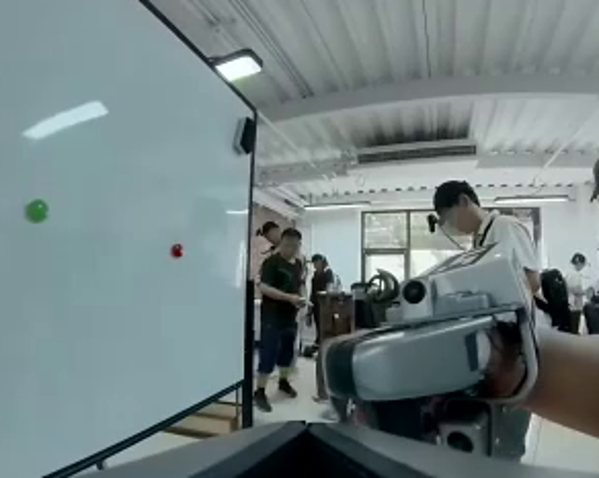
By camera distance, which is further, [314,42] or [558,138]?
[558,138]

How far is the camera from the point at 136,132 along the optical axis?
0.540 meters

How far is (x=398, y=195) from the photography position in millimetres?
4327

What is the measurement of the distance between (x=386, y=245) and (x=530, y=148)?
2.352 m

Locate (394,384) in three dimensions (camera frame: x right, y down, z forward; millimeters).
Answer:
(38, 58, 112)

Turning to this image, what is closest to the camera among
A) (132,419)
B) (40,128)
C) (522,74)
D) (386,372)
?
(386,372)

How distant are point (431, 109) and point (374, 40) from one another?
117.4cm

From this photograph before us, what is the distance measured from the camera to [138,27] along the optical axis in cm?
52.6

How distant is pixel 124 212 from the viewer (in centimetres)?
51.0

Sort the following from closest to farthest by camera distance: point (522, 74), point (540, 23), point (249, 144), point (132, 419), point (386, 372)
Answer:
point (386, 372), point (132, 419), point (249, 144), point (540, 23), point (522, 74)

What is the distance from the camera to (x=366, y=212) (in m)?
4.499

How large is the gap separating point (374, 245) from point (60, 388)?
4317 mm

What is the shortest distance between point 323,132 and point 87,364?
11.519ft

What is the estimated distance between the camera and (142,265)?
54.3 cm

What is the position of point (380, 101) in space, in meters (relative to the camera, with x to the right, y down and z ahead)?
(0.714, -1.234, 2.631)

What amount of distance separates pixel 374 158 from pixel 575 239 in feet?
11.094

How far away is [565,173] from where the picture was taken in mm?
3583

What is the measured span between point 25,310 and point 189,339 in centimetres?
37.5

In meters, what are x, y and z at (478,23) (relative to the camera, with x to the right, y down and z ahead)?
(1.244, -1.543, 1.797)

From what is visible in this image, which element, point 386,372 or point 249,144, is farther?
point 249,144

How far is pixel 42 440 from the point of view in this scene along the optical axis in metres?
0.306

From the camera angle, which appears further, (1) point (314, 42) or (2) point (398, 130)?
(2) point (398, 130)

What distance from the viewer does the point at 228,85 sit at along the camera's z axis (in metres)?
0.864
